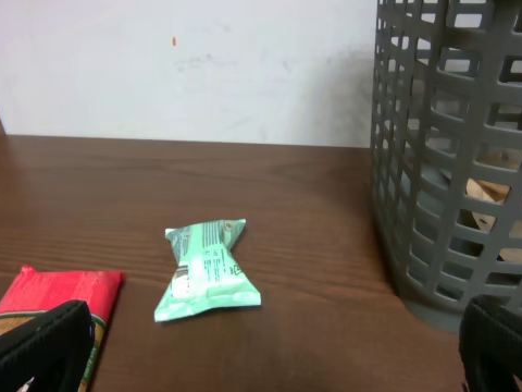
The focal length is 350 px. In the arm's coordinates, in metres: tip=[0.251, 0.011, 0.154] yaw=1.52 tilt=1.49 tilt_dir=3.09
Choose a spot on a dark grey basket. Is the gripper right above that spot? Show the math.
Dark grey basket: pixel (489, 65)
Where the gripper would land: below the image
Gap right in the image ≈ 0.114 m
Gap up in the image ≈ 0.117 m
Image right, in the arm's axes = (cos(yaw), sin(yaw)) = (cos(1.52), sin(1.52)) = (0.051, 0.999)
Image up, in the arm's axes = (-sin(yaw), cos(yaw)) = (-0.999, 0.051)
Move = gap right × image right + gap up × image up = 0.114 × (0.051, 0.999) + 0.117 × (-0.999, 0.051) = (-0.111, 0.120) m
Target = tip + move = (0.251, 0.011) + (-0.111, 0.120) = (0.140, 0.131) m
Distance to move = √((-0.111)² + 0.120²) = 0.163 m
Lined up (within 0.02 m)? 0.163 ≥ 0.02, so no
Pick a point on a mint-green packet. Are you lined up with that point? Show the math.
Mint-green packet: pixel (209, 284)
Where the gripper would land: below the image
Gap right in the image ≈ -0.041 m
Gap up in the image ≈ 0.152 m
Image right, in the arm's axes = (cos(yaw), sin(yaw)) = (cos(1.52), sin(1.52)) = (0.051, 0.999)
Image up, in the arm's axes = (-sin(yaw), cos(yaw)) = (-0.999, 0.051)
Move = gap right × image right + gap up × image up = -0.041 × (0.051, 0.999) + 0.152 × (-0.999, 0.051) = (-0.154, -0.033) m
Target = tip + move = (0.251, 0.011) + (-0.154, -0.033) = (0.097, -0.022) m
Distance to move = √((-0.154)² + (-0.033)²) = 0.157 m
Lined up (within 0.02 m)? 0.157 ≥ 0.02, so no
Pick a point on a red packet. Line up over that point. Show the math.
Red packet: pixel (40, 290)
Where the gripper would land: below the image
Gap right in the image ≈ -0.185 m
Gap up in the image ≈ 0.149 m
Image right, in the arm's axes = (cos(yaw), sin(yaw)) = (cos(1.52), sin(1.52)) = (0.051, 0.999)
Image up, in the arm's axes = (-sin(yaw), cos(yaw)) = (-0.999, 0.051)
Move = gap right × image right + gap up × image up = -0.185 × (0.051, 0.999) + 0.149 × (-0.999, 0.051) = (-0.158, -0.177) m
Target = tip + move = (0.251, 0.011) + (-0.158, -0.177) = (0.093, -0.166) m
Distance to move = √((-0.158)² + (-0.177)²) = 0.237 m
Lined up before the move (within 0.02 m)? 0.237 ≥ 0.02, so no
